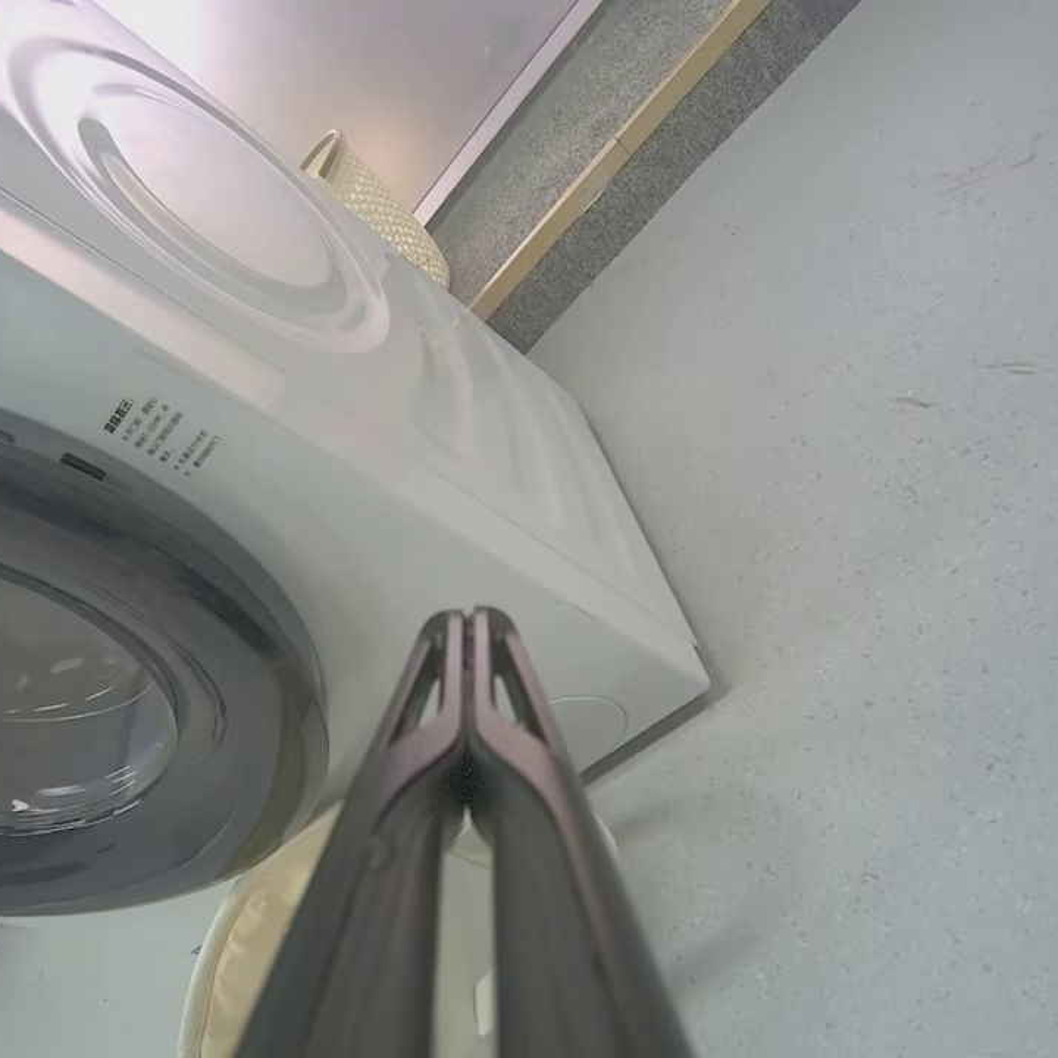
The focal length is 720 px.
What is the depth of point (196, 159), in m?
0.489
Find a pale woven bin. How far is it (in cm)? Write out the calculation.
Location: (346, 166)
Opposite edges: (316, 147), (444, 257)
Size in pixels = √((444 - 316)² + (257 - 147)²) = 169 px
Real size ≈ 23.4 cm
Depth = focal length × real size / size in pixels = 720 × 23.4 / 169 = 99.7 cm
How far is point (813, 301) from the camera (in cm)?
70.6
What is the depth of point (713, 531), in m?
0.675
